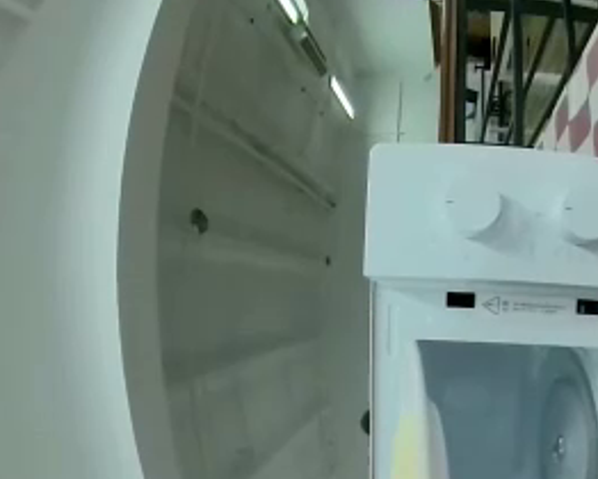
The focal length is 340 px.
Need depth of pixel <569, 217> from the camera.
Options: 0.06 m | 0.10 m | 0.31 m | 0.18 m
0.18 m
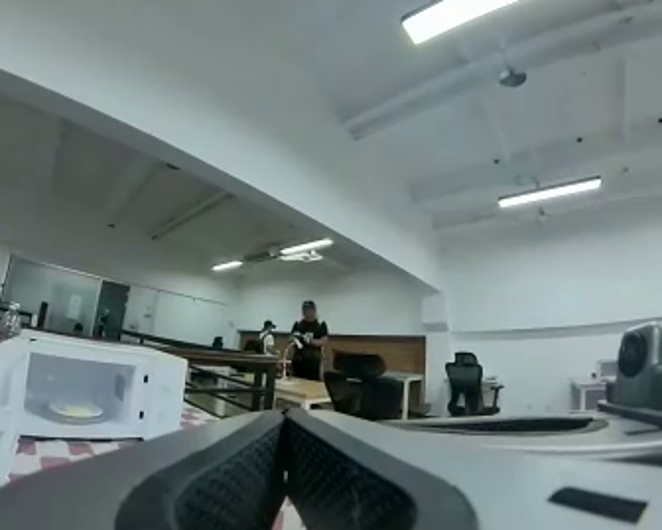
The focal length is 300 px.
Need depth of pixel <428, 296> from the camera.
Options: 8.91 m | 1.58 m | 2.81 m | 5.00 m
5.00 m
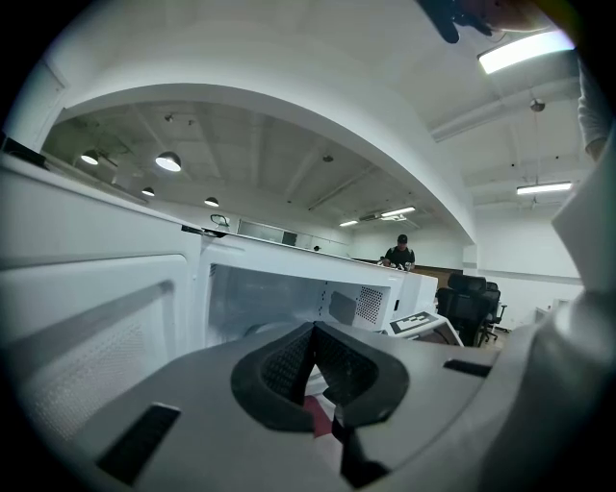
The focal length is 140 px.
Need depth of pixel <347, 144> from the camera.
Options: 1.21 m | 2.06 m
1.21 m
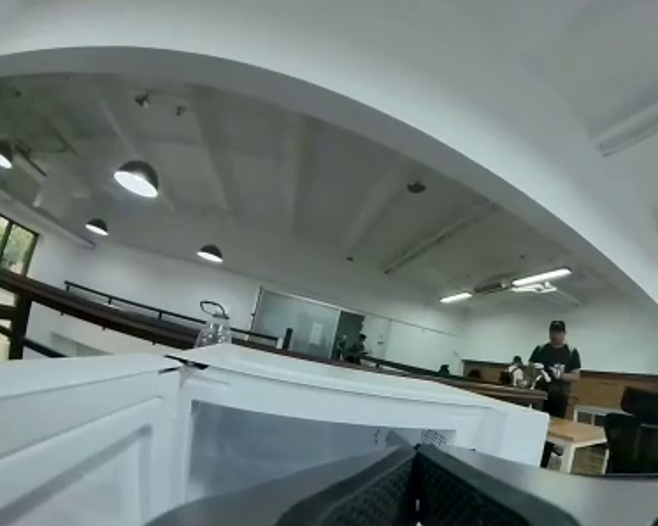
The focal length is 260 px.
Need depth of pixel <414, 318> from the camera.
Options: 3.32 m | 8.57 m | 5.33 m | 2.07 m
5.33 m
